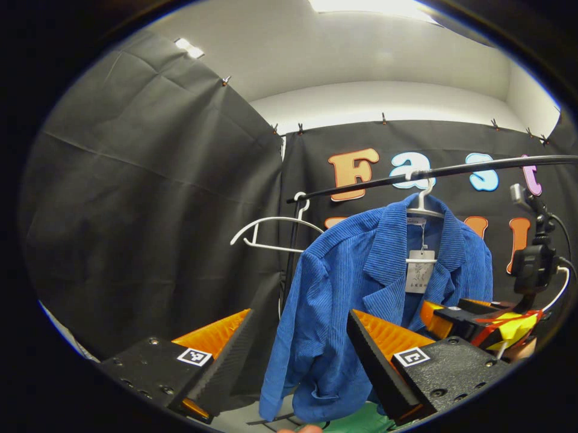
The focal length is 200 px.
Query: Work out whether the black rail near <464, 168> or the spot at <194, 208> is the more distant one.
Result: The spot at <194, 208>.
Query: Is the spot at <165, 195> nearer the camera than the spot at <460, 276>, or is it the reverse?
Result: The spot at <460, 276>.
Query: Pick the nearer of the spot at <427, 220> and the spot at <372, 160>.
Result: The spot at <427, 220>.
